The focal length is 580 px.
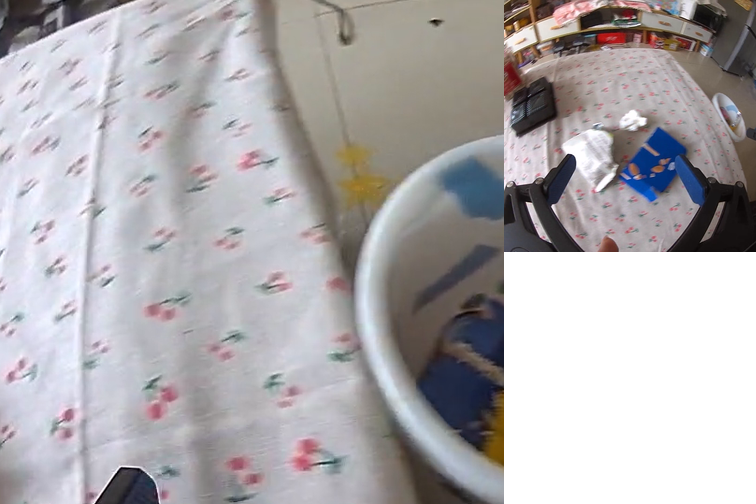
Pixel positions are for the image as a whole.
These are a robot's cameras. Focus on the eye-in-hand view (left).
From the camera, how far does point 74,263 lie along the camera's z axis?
0.277m

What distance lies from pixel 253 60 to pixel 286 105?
48mm

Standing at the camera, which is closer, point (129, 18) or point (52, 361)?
point (52, 361)

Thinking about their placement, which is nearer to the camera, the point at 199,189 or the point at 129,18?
the point at 199,189

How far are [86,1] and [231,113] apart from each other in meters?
0.978

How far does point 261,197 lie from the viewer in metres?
0.272

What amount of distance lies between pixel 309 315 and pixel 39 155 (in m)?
0.209

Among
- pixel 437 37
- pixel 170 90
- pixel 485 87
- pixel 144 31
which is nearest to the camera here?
pixel 170 90

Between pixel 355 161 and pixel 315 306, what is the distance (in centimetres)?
48.7

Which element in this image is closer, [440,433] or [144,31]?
[440,433]

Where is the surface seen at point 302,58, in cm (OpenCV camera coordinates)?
(6.8, -29.3, 83.5)

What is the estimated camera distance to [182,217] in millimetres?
275

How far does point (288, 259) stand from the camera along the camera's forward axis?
0.248m

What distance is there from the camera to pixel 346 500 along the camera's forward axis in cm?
18.3

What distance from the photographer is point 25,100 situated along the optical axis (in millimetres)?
381

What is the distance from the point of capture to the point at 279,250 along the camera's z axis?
0.252m

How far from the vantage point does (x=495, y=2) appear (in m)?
0.819

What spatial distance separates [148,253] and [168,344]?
0.049 metres

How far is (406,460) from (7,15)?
1174mm

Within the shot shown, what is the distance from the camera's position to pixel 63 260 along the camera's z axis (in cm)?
28.1

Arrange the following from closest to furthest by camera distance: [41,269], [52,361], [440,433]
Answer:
[440,433], [52,361], [41,269]

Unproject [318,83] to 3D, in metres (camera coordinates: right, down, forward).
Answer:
(0.088, -0.242, 0.793)

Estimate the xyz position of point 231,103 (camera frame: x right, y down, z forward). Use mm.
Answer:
(-13, -84, 319)
